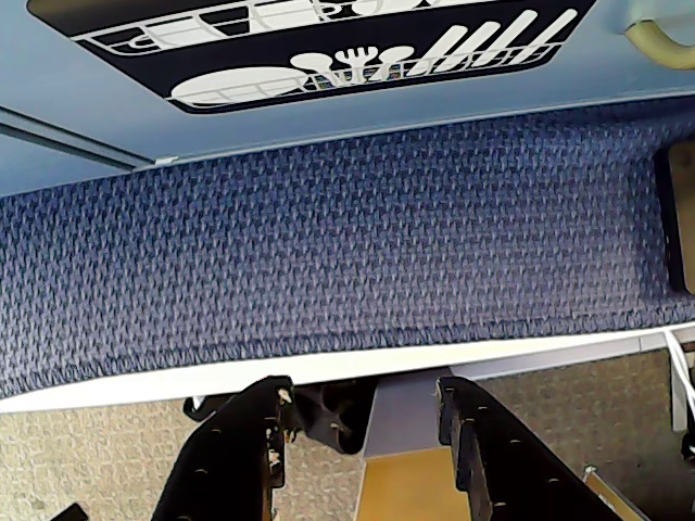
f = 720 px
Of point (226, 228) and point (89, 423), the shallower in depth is point (226, 228).
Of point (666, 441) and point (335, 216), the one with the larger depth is point (666, 441).
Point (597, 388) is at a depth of 116.5 centimetres.
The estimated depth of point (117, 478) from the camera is 120.7 centimetres.
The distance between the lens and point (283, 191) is 34.6 centimetres.
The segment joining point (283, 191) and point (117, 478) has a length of 103.9 centimetres.
